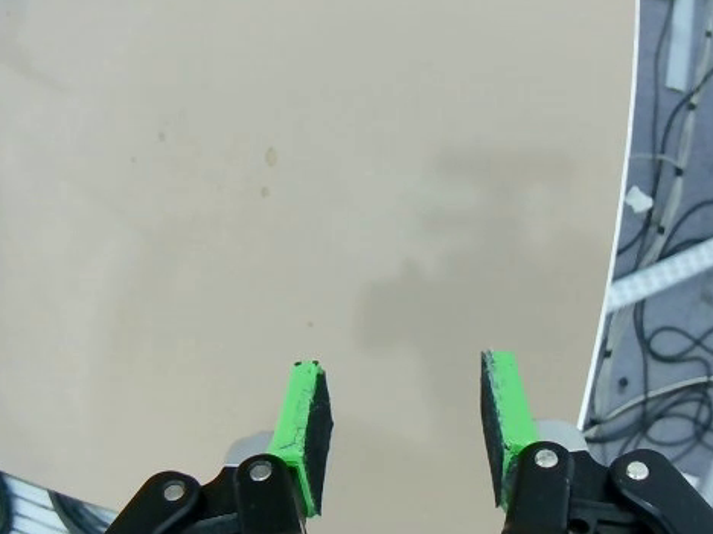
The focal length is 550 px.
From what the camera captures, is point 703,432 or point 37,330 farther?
point 703,432

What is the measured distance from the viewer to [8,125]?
0.36 m

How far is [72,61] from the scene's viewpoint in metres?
0.35

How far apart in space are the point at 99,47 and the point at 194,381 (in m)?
0.25

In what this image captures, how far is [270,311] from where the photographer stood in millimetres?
358

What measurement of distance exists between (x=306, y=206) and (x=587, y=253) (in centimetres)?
18.2

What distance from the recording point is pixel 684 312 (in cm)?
115.4

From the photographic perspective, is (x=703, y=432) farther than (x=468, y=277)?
Yes

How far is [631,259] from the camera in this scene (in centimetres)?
115.6

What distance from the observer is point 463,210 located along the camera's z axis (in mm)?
337

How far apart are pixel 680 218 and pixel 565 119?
3.329 feet

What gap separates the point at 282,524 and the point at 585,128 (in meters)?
0.31

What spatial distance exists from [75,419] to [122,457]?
0.05m

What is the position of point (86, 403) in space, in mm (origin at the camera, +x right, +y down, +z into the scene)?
(-210, 105, 384)

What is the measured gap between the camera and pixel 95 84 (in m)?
0.35

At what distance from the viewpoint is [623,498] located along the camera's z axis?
3.56 inches

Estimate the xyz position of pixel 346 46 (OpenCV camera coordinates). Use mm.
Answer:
(-8, -139, 329)

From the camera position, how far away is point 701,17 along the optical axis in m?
1.04

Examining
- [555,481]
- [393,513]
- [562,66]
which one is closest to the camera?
[555,481]

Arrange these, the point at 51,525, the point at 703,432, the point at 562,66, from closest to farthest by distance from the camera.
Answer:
the point at 562,66
the point at 51,525
the point at 703,432

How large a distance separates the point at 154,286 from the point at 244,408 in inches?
4.10

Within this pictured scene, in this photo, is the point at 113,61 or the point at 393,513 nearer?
the point at 113,61

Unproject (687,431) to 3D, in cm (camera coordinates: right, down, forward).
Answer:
(83.7, 42.4, 118.7)
